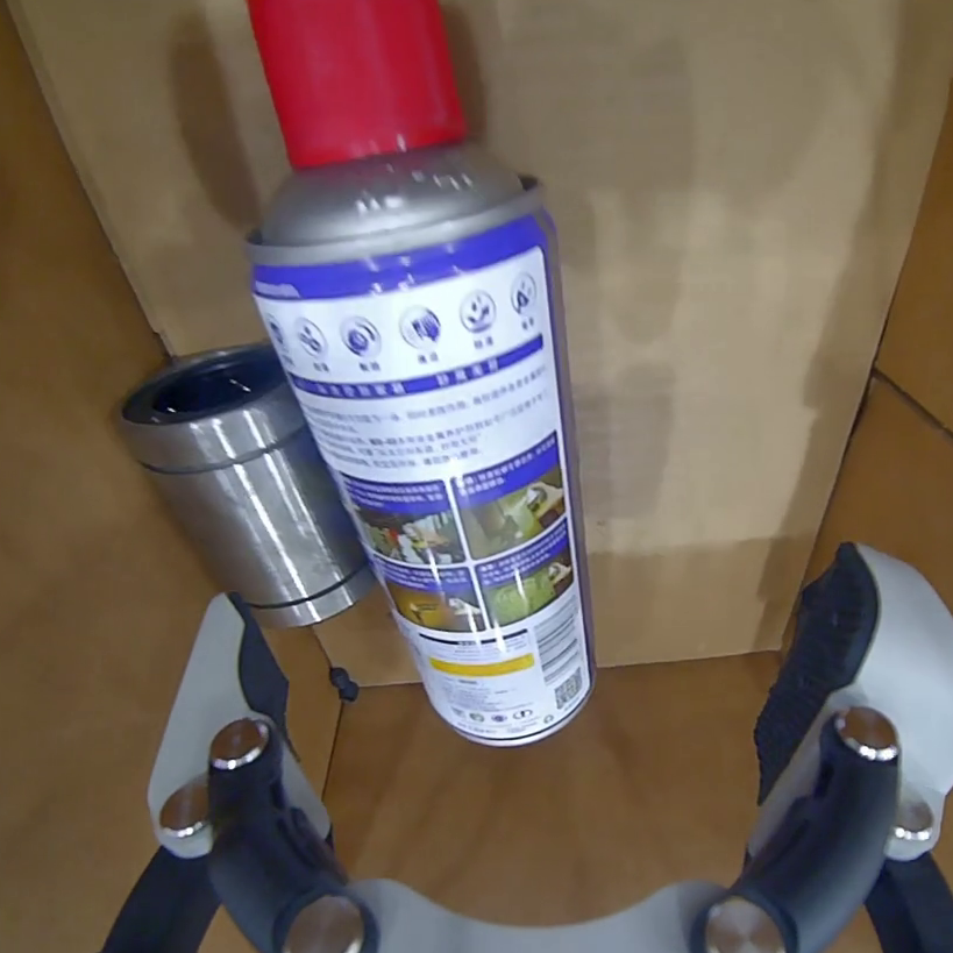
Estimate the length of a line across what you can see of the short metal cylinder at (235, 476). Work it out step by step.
True size ≈ 8.1 cm
Edge pixels: (182, 361), (304, 626)
Size in the image = √((304 - 182)² + (626 - 361)²) = 292 px
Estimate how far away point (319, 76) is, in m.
0.085
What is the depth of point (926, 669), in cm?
8.2
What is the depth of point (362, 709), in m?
0.264
